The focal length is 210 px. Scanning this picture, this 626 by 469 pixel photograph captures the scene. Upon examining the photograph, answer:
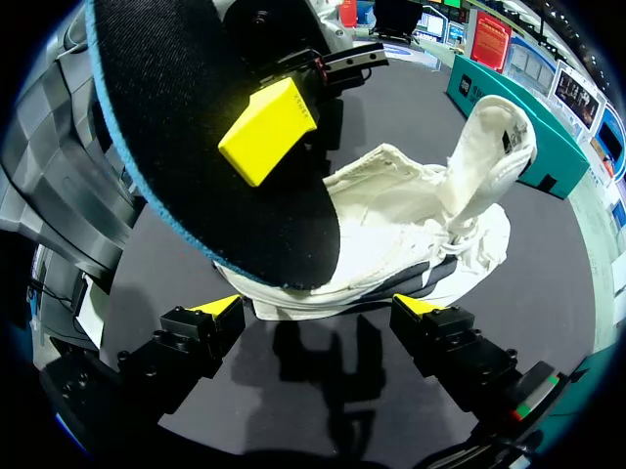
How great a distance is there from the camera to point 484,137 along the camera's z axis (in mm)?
88

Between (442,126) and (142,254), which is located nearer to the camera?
(142,254)

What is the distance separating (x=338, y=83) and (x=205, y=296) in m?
0.23

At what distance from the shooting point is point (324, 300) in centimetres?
11.0

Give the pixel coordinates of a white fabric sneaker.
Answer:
(410,225)

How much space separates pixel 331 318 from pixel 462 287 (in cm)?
12.2

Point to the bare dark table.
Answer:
(548, 293)

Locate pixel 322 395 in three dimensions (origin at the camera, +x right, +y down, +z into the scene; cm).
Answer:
(0.4, 14.9, 13.6)

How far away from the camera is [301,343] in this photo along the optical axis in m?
0.16

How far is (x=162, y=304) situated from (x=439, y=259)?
27.9cm

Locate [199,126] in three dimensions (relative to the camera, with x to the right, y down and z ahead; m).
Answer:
(-0.035, -0.029, 0.049)

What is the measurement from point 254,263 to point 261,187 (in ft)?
0.09

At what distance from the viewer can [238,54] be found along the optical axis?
0.209ft

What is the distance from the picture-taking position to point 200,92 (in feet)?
0.16

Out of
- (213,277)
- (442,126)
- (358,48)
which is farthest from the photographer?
(442,126)

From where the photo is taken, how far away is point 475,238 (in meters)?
0.11

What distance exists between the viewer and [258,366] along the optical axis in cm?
15.1

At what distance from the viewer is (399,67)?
557mm

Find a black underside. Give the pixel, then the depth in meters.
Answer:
(196, 146), 0.048 meters

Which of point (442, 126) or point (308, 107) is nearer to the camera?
point (308, 107)
